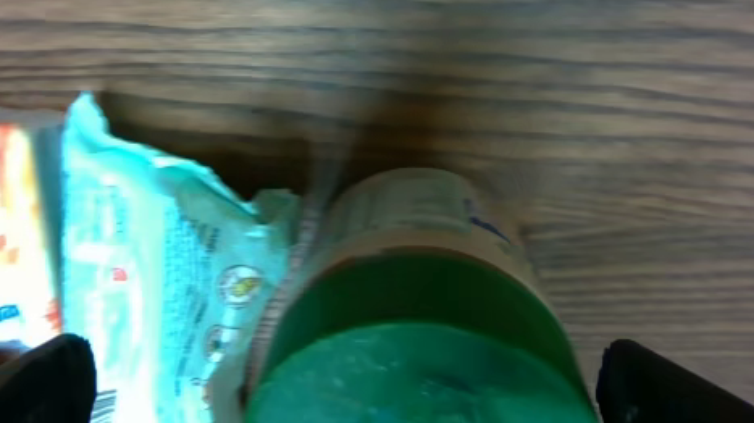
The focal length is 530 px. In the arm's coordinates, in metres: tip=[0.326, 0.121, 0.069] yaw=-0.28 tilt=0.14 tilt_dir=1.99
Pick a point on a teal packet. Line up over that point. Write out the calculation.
Teal packet: pixel (178, 247)
Going straight down, the gripper lands at: (349, 364)
Offset right in the image ≈ -0.054 m
Offset up in the image ≈ -0.004 m
Image right, in the arm's axes = (cos(yaw), sin(yaw)) = (cos(-0.28), sin(-0.28)) = (0.961, -0.276)
Image up, in the arm's axes = (-sin(yaw), cos(yaw)) = (0.276, 0.961)
Move = offset right × image right + offset up × image up = -0.054 × (0.961, -0.276) + (-0.004) × (0.276, 0.961) = (-0.053, 0.011) m
Goal = tip + move = (0.326, 0.121) + (-0.053, 0.011) = (0.273, 0.132) m
Length of the move = √((-0.053)² + 0.011²) = 0.054 m
Already lined up (within 0.02 m)? 0.054 ≥ 0.02, so no
